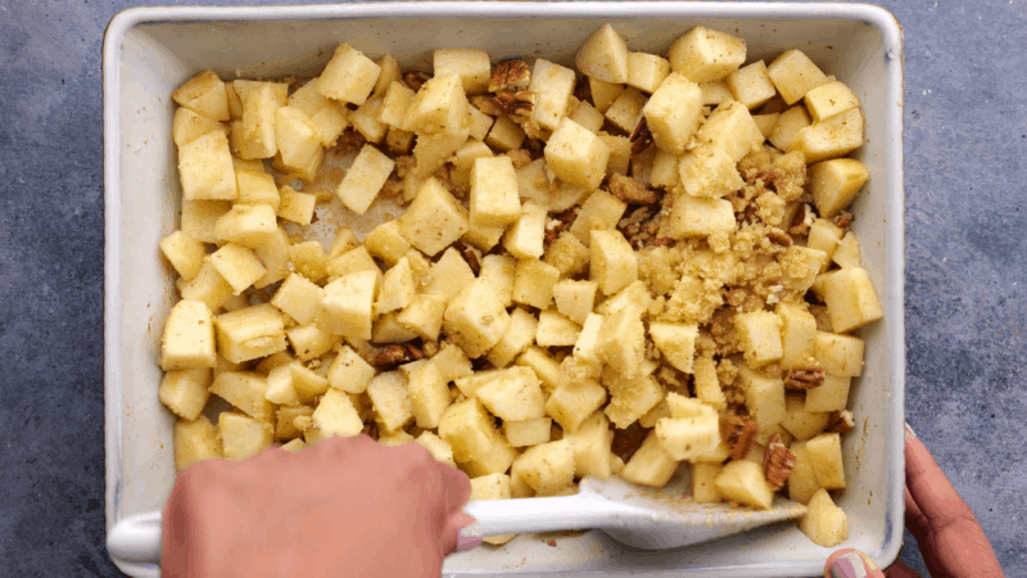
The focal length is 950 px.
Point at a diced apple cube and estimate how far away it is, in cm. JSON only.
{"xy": [828, 139], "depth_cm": 38.8}
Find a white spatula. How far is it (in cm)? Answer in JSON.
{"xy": [553, 515], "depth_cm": 35.1}
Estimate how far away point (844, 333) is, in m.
0.391
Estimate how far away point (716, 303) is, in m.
0.387
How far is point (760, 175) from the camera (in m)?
0.394
